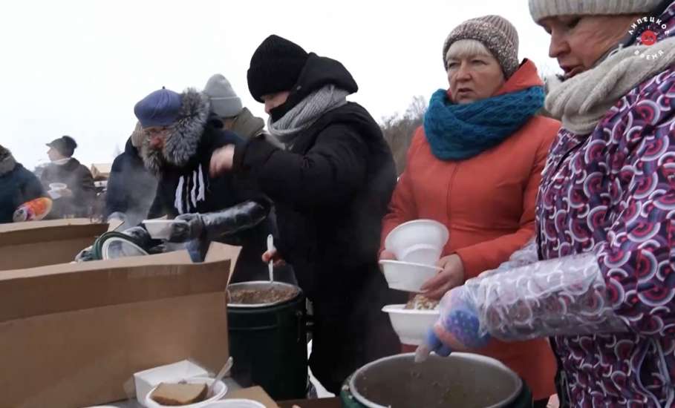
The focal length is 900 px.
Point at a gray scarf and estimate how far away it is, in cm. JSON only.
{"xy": [307, 113], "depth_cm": 268.8}
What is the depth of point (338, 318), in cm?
278.5
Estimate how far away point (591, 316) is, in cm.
169.3
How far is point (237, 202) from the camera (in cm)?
326.9
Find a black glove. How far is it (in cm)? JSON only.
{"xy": [220, 222], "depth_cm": 312.2}
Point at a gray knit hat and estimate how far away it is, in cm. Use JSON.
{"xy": [490, 38], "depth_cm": 258.9}
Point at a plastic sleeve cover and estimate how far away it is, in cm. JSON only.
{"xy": [545, 300], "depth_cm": 172.7}
